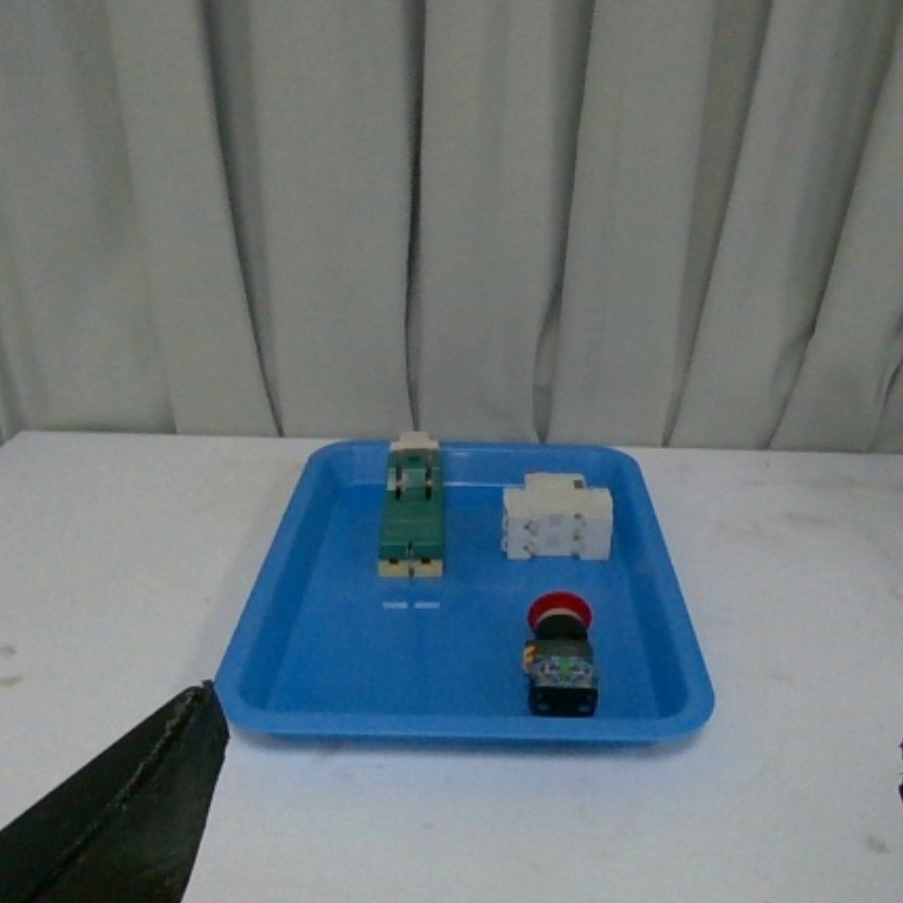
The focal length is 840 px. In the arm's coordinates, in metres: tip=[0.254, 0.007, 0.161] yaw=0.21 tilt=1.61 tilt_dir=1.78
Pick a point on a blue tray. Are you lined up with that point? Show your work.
Blue tray: at (329, 674)
Going straight down, the gripper lands: below the picture
Gap right in the picture ≈ -0.089 m
Gap up in the picture ≈ 0.316 m
Picture right, in the arm's axes = (cos(yaw), sin(yaw)) = (cos(0.21), sin(0.21)) = (0.978, 0.208)
Picture up, in the arm's axes = (-sin(yaw), cos(yaw)) = (-0.208, 0.978)
Move = gap right × picture right + gap up × picture up = -0.089 × (0.978, 0.208) + 0.316 × (-0.208, 0.978) = (-0.153, 0.291) m
Goal = tip + move = (0.254, 0.007) + (-0.153, 0.291) = (0.101, 0.298) m
Length of the move = √((-0.153)² + 0.291²) = 0.329 m
Lined up (within 0.02 m)? 0.329 ≥ 0.02, so no
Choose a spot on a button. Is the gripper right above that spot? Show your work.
Button: at (560, 655)
Going straight down, the gripper lands: below the picture
Gap right in the picture ≈ 0.044 m
Gap up in the picture ≈ 0.295 m
Picture right, in the arm's axes = (cos(yaw), sin(yaw)) = (cos(0.21), sin(0.21)) = (0.978, 0.208)
Picture up, in the arm's axes = (-sin(yaw), cos(yaw)) = (-0.208, 0.978)
Move = gap right × picture right + gap up × picture up = 0.044 × (0.978, 0.208) + 0.295 × (-0.208, 0.978) = (-0.018, 0.298) m
Goal = tip + move = (0.254, 0.007) + (-0.018, 0.298) = (0.236, 0.305) m
Length of the move = √((-0.018)² + 0.298²) = 0.299 m
Lined up (within 0.02 m)? 0.299 ≥ 0.02, so no
